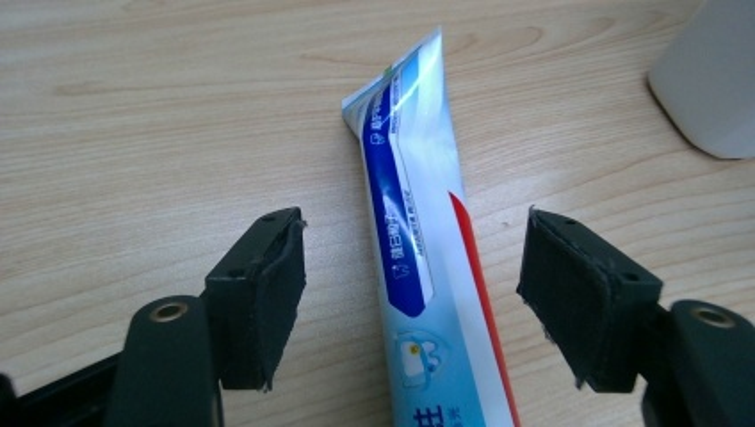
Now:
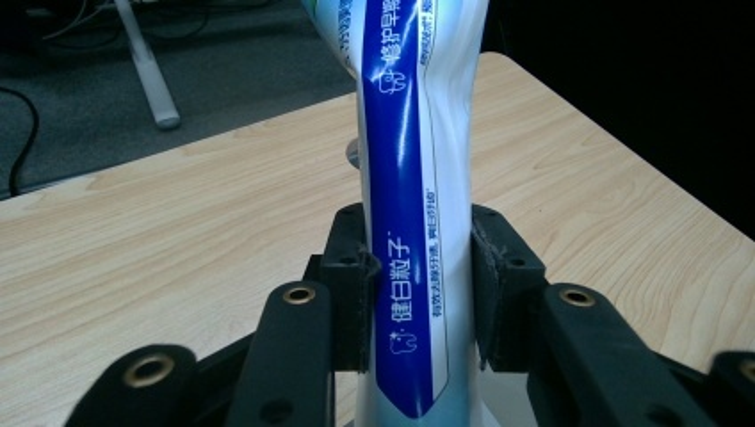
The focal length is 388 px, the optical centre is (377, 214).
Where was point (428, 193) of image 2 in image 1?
moved
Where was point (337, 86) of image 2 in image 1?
out of view
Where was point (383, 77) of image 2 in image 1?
moved
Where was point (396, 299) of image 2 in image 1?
moved
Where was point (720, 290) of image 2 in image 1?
out of view
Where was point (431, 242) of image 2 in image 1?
moved
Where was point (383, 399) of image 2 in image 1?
moved
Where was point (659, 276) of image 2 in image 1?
out of view
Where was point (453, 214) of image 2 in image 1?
moved
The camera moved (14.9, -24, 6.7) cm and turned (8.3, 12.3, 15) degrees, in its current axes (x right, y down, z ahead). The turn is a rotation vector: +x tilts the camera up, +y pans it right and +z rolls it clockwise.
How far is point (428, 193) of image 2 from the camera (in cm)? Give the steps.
Match in image 1: it moved, so can't triangulate
Depth by eye: about 8.3 cm
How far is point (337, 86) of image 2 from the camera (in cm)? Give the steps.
Match in image 1: out of view, so can't triangulate
Depth by eye: about 143.4 cm
